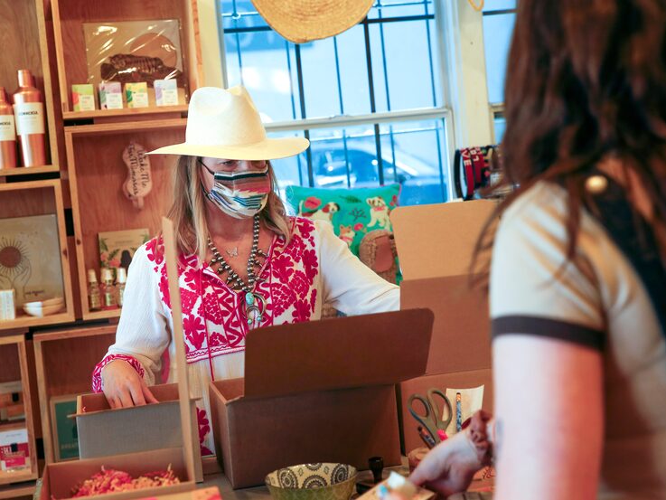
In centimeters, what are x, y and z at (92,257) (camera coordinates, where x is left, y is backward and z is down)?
(94, -321, 3)

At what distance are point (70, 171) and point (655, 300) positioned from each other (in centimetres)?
265

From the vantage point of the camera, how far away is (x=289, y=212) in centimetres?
265

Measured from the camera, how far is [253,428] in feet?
4.41

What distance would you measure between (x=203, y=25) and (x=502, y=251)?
3.13 metres

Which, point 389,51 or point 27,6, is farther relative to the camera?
point 389,51

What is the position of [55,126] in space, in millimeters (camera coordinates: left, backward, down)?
(1039, -3074, -464)

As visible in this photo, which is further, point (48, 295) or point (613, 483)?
point (48, 295)

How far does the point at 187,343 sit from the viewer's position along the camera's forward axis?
82.7 inches

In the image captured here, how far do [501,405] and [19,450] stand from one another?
2.79m

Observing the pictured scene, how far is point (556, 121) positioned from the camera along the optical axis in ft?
2.23

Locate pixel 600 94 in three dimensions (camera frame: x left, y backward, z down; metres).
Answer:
(-0.22, -0.66, -0.13)

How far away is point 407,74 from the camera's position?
385cm

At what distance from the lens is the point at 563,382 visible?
2.02 ft

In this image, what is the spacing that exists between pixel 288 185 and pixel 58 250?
3.20 ft

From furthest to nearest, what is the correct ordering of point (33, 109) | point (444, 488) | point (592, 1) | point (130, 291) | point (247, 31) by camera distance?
point (247, 31), point (33, 109), point (130, 291), point (444, 488), point (592, 1)

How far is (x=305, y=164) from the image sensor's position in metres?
3.75

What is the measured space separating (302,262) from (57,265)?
1433 mm

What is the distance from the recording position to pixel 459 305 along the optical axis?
1.54 metres

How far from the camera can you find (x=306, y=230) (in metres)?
2.27

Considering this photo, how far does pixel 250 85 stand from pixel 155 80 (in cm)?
65

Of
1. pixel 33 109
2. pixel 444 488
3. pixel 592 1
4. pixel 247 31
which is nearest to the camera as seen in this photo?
pixel 592 1

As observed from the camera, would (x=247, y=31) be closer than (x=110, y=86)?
No
